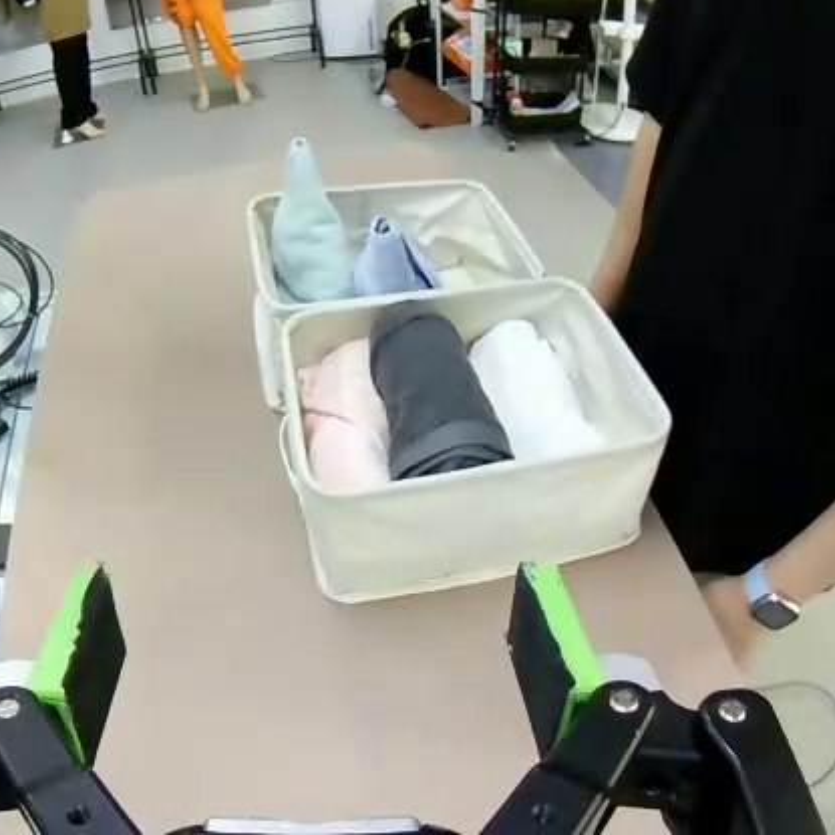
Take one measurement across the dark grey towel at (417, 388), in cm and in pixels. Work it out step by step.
Actual span: about 7.9 cm
Edge pixels: (380, 395), (475, 378)
Span in pixels = sqrt((475 - 380)^2 + (395 - 378)^2) = 97 px
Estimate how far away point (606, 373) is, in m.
0.614
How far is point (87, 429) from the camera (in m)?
0.752
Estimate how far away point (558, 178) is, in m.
2.861
